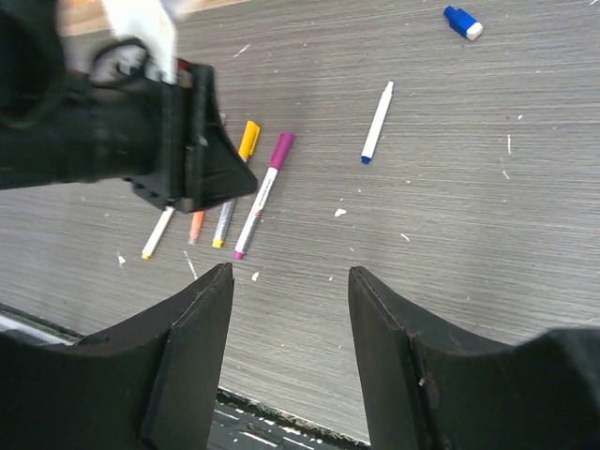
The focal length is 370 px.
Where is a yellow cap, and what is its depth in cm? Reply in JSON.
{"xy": [253, 130], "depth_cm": 39.8}
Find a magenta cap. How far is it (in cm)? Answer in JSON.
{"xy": [286, 138], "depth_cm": 37.8}
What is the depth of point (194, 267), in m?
0.404
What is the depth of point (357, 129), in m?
0.359
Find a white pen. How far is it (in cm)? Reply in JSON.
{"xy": [386, 97], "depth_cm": 34.8}
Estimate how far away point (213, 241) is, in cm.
40.1
